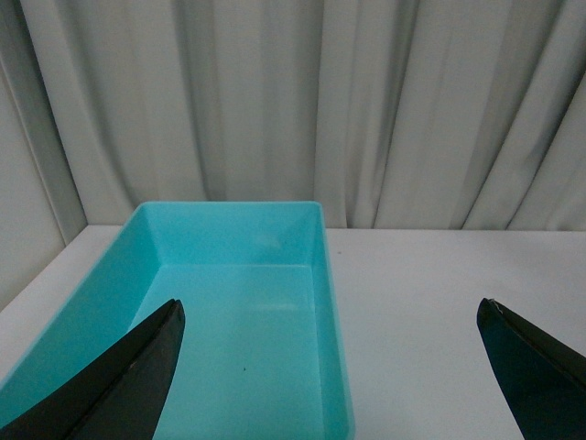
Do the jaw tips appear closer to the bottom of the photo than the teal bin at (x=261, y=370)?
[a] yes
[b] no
[b] no
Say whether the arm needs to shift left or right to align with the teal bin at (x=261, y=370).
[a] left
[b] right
[a] left
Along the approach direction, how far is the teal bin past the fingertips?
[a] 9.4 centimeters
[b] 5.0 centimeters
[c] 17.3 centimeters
[c] 17.3 centimeters
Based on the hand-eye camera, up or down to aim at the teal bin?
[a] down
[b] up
[a] down
